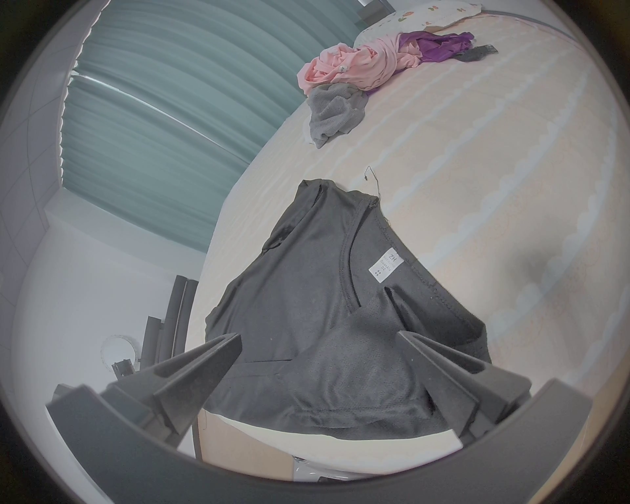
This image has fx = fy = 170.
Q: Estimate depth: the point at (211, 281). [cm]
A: Roughly 64.0 cm
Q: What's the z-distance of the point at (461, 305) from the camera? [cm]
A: Roughly 10.1 cm
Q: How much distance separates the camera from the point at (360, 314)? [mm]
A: Roughly 148 mm
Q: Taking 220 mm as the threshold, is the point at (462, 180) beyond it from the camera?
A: No
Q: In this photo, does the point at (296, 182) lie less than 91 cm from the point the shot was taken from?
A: Yes
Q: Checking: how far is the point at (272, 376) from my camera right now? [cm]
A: Roughly 19.9 cm
